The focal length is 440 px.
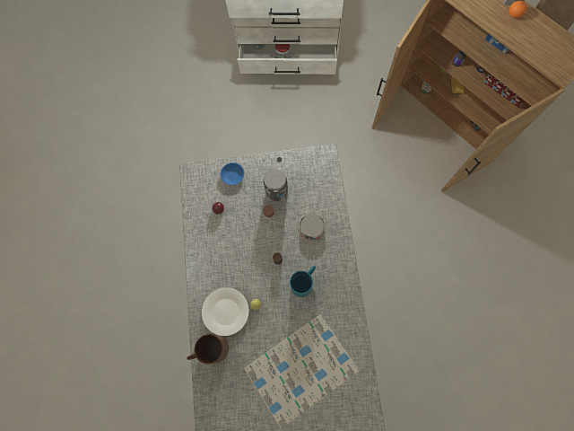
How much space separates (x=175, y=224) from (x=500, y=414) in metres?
1.937

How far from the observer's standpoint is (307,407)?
136.2cm

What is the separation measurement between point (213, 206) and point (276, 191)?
0.765 feet

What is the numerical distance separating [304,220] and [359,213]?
1045mm

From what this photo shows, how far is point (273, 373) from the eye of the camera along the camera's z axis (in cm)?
139.4

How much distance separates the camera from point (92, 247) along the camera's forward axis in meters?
2.480

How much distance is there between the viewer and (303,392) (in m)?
1.374

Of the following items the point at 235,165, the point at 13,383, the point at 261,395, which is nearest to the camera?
the point at 261,395

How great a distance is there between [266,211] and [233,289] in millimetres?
285

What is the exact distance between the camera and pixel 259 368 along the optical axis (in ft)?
4.591

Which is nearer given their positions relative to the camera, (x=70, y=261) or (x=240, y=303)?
(x=240, y=303)

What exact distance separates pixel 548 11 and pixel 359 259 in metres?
1.621

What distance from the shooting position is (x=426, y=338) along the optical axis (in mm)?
2278

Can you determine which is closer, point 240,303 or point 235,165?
point 240,303

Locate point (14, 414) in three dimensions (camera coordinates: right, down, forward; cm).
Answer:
(-137.6, 100.4, 224.3)

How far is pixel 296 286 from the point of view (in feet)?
4.806

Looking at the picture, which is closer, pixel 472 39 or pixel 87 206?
pixel 472 39

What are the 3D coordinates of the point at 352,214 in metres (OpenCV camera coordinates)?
(0.364, -0.008, 2.483)

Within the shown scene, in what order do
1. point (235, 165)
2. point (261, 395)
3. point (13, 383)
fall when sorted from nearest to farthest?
point (261, 395)
point (235, 165)
point (13, 383)

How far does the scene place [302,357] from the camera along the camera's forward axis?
140.4cm

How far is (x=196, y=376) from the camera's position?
4.590 feet

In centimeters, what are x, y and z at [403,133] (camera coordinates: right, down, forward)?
(68.4, -48.3, 261.3)

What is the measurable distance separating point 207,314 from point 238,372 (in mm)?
205
